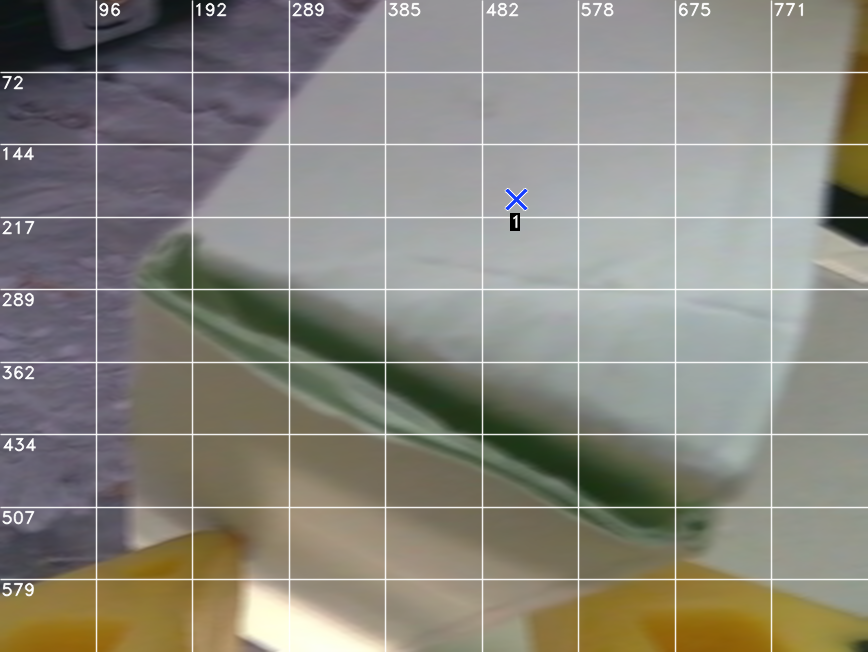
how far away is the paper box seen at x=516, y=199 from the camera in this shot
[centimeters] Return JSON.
{"estimate_cm": 5.6}

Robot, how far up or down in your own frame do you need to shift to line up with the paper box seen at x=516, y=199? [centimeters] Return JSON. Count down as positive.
{"down_cm": -5.3}

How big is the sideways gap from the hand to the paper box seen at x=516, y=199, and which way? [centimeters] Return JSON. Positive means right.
{"right_cm": 1.0}

